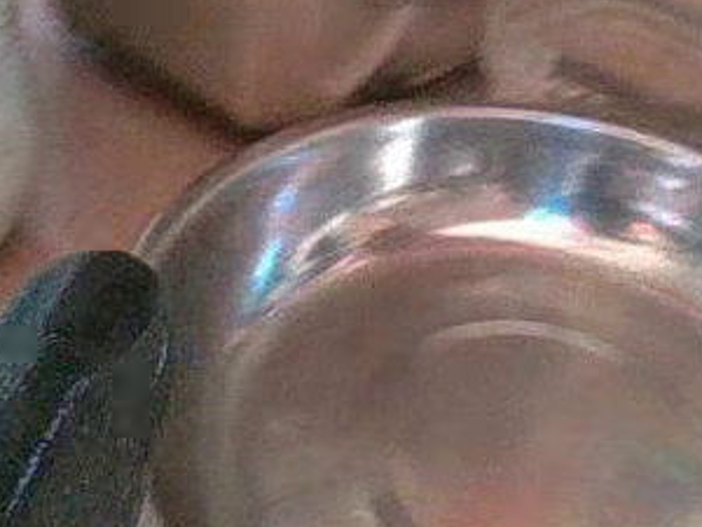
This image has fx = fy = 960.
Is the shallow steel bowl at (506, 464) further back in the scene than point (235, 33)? no
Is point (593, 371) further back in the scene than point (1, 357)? yes
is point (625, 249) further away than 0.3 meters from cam no
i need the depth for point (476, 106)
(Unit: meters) 0.220 meters
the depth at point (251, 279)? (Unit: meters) 0.208 meters
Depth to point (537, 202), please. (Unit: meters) 0.228 meters
